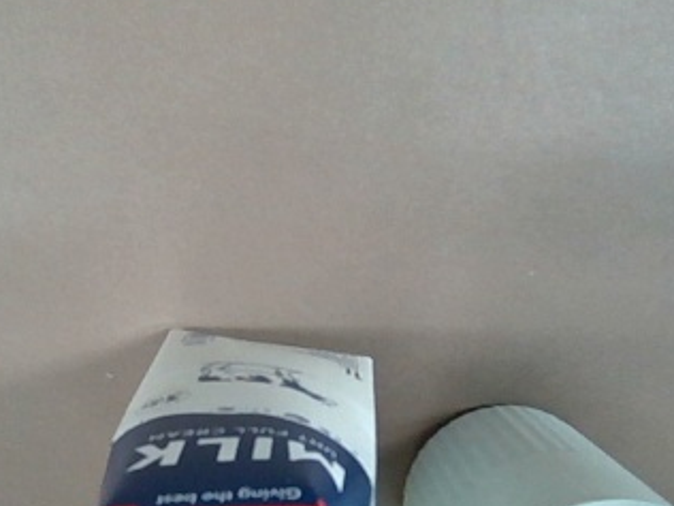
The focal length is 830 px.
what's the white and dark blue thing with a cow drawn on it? a milk carton
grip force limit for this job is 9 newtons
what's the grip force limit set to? 9 newtons
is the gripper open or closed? can't tell, no gripper clearly in view
For this photo, is the surface at [331, 342] or the surface at [647, 504] closer to the camera? surface at [647, 504]
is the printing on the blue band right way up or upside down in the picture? upside down
